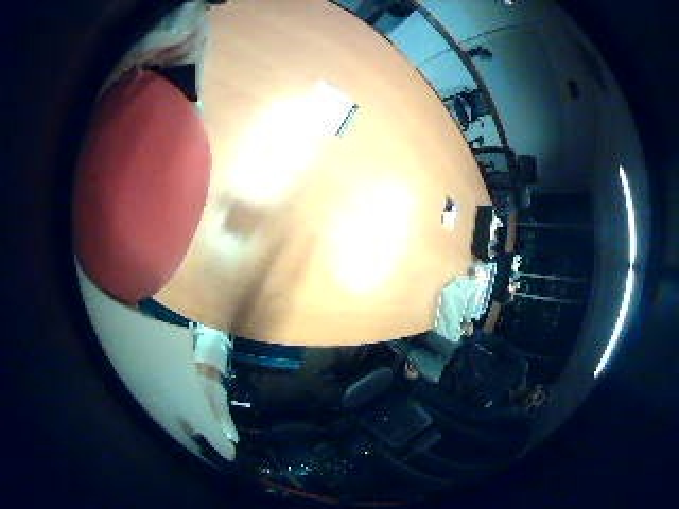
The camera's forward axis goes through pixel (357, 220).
Question: Give me the range from the camera to pixel x=340, y=155. Report lengths in cm. Digits only.
Answer: 44.3

Question: Give me the range from the camera to pixel x=493, y=219. Report lengths in cm. Digits only.
Answer: 109.2

Question: What distance separates pixel x=459, y=308 from the camera in cm? Digits only.
Answer: 64.1

Question: Is pixel x=327, y=145 at less than 59 cm from the camera?
Answer: Yes

Question: So how far away from us is pixel x=332, y=115 in this picture in cm? Digits only.
Answer: 42.3

